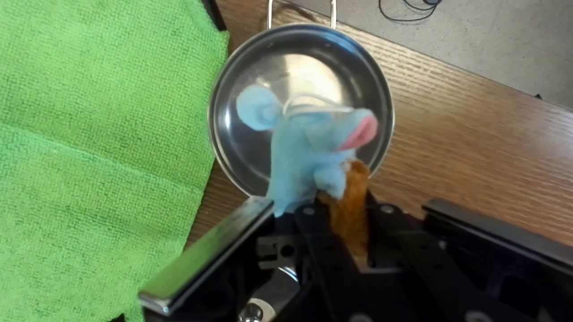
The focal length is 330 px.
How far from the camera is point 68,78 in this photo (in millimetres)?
208

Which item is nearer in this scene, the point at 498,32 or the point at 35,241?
the point at 35,241

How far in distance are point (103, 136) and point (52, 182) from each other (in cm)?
4.5

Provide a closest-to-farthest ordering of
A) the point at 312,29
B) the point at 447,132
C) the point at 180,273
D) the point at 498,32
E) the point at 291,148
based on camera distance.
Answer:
the point at 180,273, the point at 291,148, the point at 312,29, the point at 447,132, the point at 498,32

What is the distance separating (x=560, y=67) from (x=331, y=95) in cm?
111.3

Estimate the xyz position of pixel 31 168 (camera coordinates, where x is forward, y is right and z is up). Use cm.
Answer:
(21.2, -16.5, -0.5)

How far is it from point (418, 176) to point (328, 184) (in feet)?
0.411

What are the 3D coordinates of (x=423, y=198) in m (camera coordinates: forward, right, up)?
(0.244, 0.101, -0.028)

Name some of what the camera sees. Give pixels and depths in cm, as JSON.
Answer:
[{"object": "silver pot", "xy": [309, 67], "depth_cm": 21.3}, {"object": "doll", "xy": [295, 157], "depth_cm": 14.9}]

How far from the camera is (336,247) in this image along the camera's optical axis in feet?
0.328

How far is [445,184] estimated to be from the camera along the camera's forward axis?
243 mm

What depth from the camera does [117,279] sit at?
0.226m

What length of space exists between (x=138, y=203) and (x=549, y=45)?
120.5 centimetres

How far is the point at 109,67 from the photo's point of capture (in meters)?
0.210

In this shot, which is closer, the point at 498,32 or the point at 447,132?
the point at 447,132

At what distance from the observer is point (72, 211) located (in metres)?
0.218

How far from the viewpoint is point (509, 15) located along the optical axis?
3.114 feet

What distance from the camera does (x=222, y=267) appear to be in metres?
0.097
